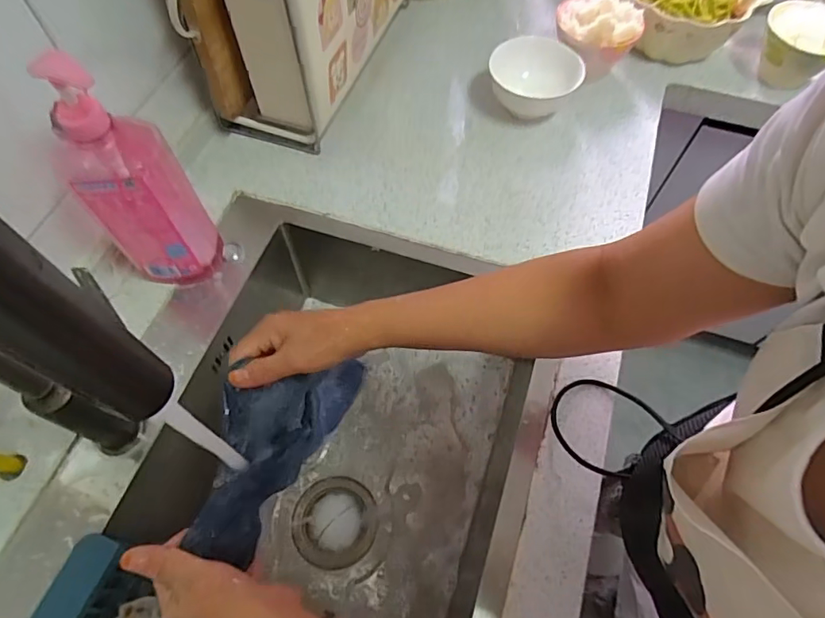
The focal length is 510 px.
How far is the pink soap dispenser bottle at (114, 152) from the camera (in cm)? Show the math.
Edge pixels: (46, 50), (193, 282)
Actual size ≈ 27.3 cm
Size in the image = √((193 - 46)² + (282 - 50)²) = 275 px
Depth = focal length × actual size / size in the image = 510 × 27.3 / 275 = 50.6 cm
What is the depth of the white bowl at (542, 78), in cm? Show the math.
Edge pixels: (488, 72), (585, 72)
Actual size ≈ 13.7 cm
Size in the image = 585 - 488 = 97 px
Depth = focal length × actual size / size in the image = 510 × 13.7 / 97 = 72.0 cm
